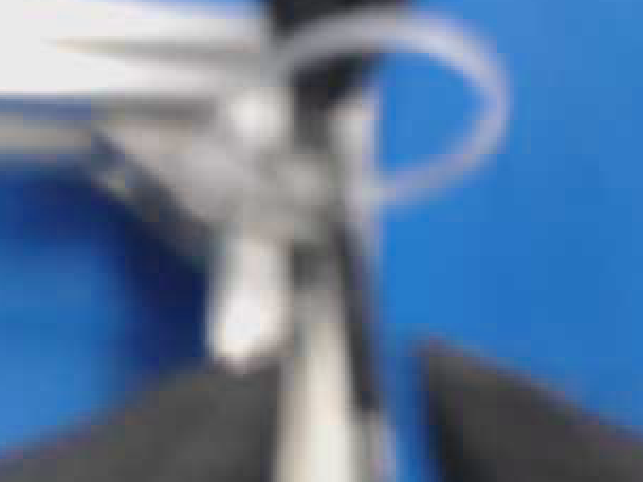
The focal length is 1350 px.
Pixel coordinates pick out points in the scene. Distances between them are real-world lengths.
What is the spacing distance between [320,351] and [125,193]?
68 mm

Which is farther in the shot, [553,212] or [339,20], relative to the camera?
[553,212]

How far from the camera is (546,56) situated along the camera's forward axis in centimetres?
36.0

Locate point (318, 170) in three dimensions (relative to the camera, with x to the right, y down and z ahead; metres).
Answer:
(-0.001, -0.014, 0.275)

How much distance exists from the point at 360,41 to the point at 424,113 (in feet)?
0.33

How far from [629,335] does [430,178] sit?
0.07 metres

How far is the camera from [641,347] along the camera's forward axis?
298 millimetres

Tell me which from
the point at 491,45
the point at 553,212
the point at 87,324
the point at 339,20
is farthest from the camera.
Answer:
the point at 491,45

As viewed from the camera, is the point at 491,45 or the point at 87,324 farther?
the point at 491,45

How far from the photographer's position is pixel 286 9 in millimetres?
249

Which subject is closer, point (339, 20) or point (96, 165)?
point (339, 20)

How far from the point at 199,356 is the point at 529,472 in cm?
19.3

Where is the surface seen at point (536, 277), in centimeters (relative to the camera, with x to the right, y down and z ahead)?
(4.9, 0.8, 30.8)

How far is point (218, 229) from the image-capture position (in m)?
0.28

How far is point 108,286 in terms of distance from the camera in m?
0.29

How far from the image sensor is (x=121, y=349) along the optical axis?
0.914ft

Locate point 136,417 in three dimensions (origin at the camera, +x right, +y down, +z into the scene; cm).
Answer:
(-1.4, 1.4, 10.3)

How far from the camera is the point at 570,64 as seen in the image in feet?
1.18

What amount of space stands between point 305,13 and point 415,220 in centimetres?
8.0

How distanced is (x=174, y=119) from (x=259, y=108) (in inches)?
0.79

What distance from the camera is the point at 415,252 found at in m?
0.31

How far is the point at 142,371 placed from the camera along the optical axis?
0.28 metres

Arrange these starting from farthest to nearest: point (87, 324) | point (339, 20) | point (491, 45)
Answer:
1. point (491, 45)
2. point (87, 324)
3. point (339, 20)
